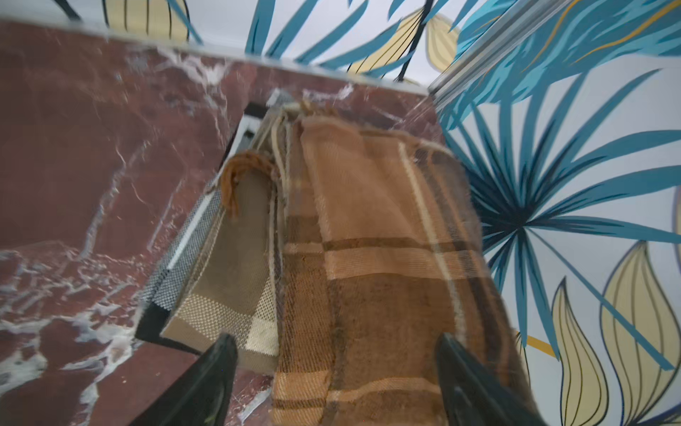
Q: Distance from camera: which is greater, pixel (x=404, y=361) or pixel (x=356, y=159)?
A: Pixel (x=356, y=159)
Q: Taking depth into account, what's the distance between pixel (x=356, y=159) and the brown plaid blanket at (x=368, y=257)? No need to be exact.
A: Around 9 centimetres
Q: What depth does the camera see pixel (x=487, y=293) at? No need to be exact.
A: Around 19 centimetres
Q: How far away from the viewer does pixel (x=544, y=18) sit? No need to be exact.
A: Around 34 centimetres
Q: If you measured from the camera, would pixel (x=124, y=184) or pixel (x=320, y=25) be closer?
A: Pixel (x=124, y=184)
Q: Does the brown plaid blanket at (x=368, y=257) sit beyond the 42 centimetres mark from the camera? Return a boolean.
A: False
